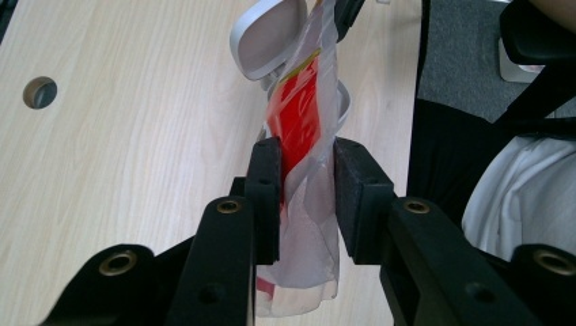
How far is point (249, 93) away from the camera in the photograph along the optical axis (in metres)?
0.403

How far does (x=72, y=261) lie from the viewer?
0.365 meters

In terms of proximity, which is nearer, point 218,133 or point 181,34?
point 218,133

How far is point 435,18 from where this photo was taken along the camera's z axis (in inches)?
43.59

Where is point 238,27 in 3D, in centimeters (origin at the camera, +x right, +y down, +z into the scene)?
(-3.8, -10.3, 22.4)

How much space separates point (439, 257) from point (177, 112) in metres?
0.397

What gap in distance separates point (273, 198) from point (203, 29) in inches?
16.37

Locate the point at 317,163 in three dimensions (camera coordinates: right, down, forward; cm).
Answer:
(1.0, 0.0, 10.0)

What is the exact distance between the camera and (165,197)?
37.7cm

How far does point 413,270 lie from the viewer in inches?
2.52

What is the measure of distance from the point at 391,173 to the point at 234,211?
33.1 cm

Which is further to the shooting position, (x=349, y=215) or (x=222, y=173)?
(x=222, y=173)

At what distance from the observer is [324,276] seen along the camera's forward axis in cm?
10.6

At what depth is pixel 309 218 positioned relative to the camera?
10.2 centimetres

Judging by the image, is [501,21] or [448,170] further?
[448,170]

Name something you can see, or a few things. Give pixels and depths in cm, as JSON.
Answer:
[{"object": "pouch", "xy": [303, 122], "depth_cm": 10.7}]

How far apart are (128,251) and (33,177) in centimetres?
44.6

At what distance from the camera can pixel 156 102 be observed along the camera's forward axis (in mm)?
405
